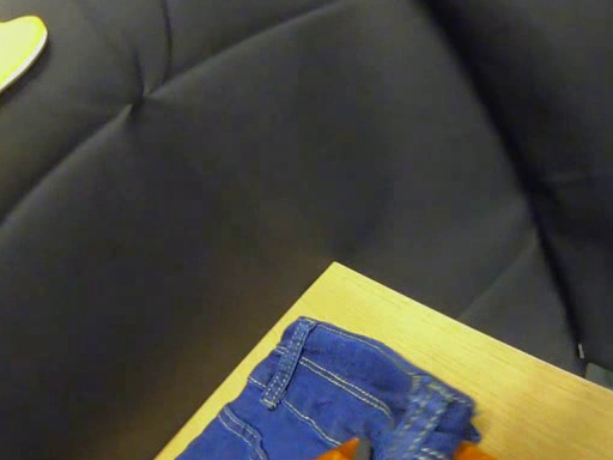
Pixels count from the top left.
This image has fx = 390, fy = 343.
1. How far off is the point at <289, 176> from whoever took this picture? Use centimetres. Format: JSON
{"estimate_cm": 25.9}
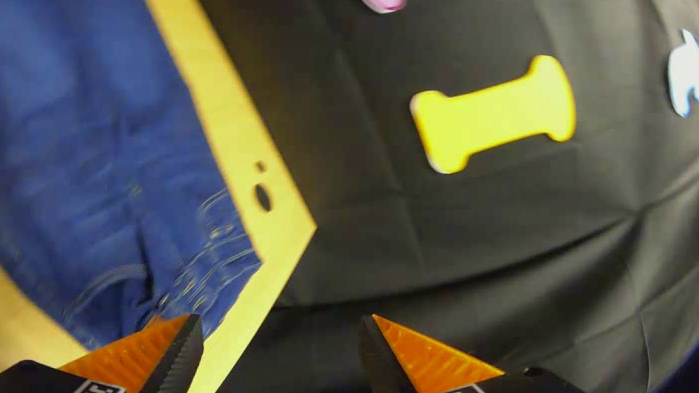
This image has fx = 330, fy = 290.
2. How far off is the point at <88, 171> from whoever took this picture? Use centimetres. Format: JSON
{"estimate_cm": 21.2}
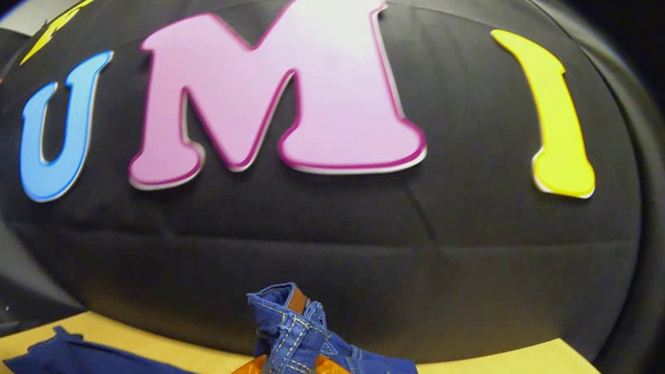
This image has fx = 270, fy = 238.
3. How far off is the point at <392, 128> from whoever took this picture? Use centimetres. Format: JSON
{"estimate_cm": 28.5}
